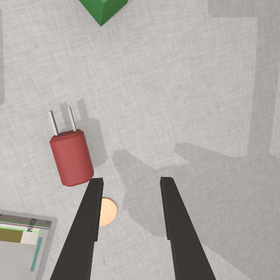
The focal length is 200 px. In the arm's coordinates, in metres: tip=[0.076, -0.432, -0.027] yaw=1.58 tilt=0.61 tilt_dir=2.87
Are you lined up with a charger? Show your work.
Charger: at (71, 154)
Going straight down, the gripper lands at: (124, 164)
Offset right in the image ≈ -0.040 m
Offset up in the image ≈ 0.017 m
Image right, in the arm's axes = (cos(yaw), sin(yaw)) = (cos(1.58), sin(1.58)) = (-0.009, 1.000)
Image up, in the arm's axes = (-sin(yaw), cos(yaw)) = (-1.000, -0.009)
Move = offset right × image right + offset up × image up = -0.040 × (-0.009, 1.000) + 0.017 × (-1.000, -0.009) = (-0.017, -0.040) m
New position = tip + move = (0.076, -0.432) + (-0.017, -0.040) = (0.059, -0.472) m
Length of the move = √((-0.017)² + (-0.040)²) = 0.043 m
Lined up (within 0.02 m)? 0.043 ≥ 0.02, so no
